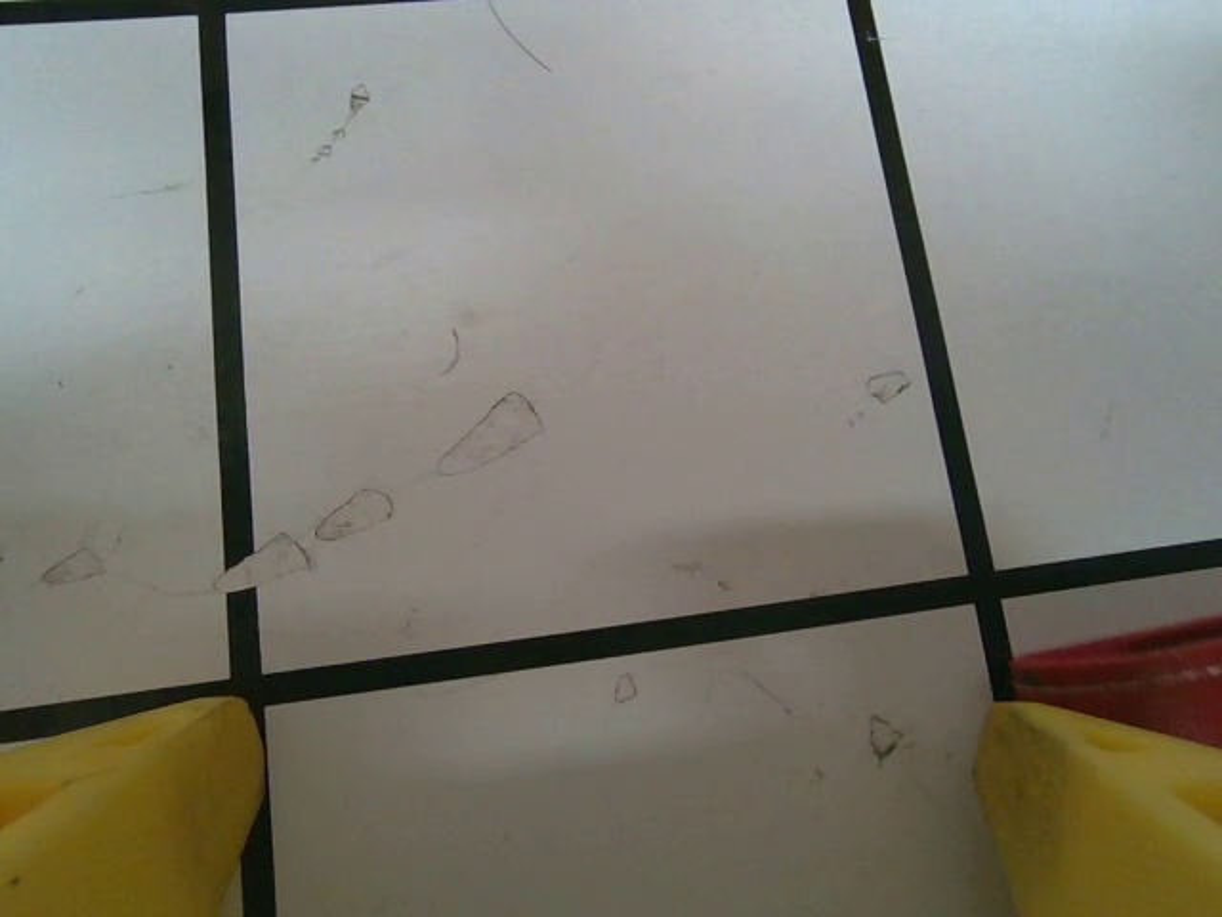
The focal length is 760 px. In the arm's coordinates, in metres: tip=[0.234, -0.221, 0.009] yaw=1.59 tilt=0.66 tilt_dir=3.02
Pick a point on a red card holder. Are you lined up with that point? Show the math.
Red card holder: at (1131, 673)
Where the gripper would land if lowered straight down: (614, 732)
Error right in the picture ≈ 0.060 m
Error up in the picture ≈ 0.008 m
Picture right, in the arm's axes = (cos(yaw), sin(yaw)) = (cos(1.59), sin(1.59)) = (-0.019, 1.000)
Picture up, in the arm's axes = (-sin(yaw), cos(yaw)) = (-1.000, -0.019)
Move = error right × picture right + error up × picture up = 0.060 × (-0.019, 1.000) + 0.008 × (-1.000, -0.019) = (-0.009, 0.060) m
Goal = tip + move = (0.234, -0.221) + (-0.009, 0.060) = (0.225, -0.161) m
Length of the move = √((-0.009)² + 0.060²) = 0.061 m
Lined up (within 0.02 m)? 0.061 ≥ 0.02, so no
